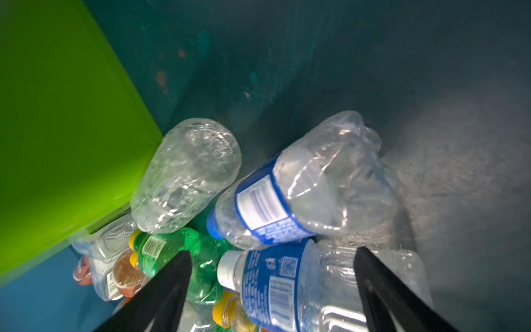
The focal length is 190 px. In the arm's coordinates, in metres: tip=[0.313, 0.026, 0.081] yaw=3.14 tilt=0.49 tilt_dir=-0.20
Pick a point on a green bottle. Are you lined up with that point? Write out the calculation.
Green bottle: at (155, 248)
Going straight down, the gripper lands at: (280, 232)
Offset right in the image ~ -0.160 m
Offset up in the image ~ -0.096 m
Image right, in the arm's axes = (cos(yaw), sin(yaw)) = (cos(3.14), sin(3.14)) = (-1.000, 0.002)
Image up, in the arm's axes = (-sin(yaw), cos(yaw)) = (-0.002, -1.000)
Move = offset right * image right + offset up * image up = -0.160 * (-1.000, 0.002) + (-0.096) * (-0.002, -1.000) = (0.160, 0.096) m
Goal = tip + move = (0.313, 0.026) + (0.160, 0.096) = (0.473, 0.122) m
Length of the move = sqrt(0.160**2 + 0.096**2) = 0.187 m
Lined up (within 0.02 m)? 0.187 >= 0.02, so no
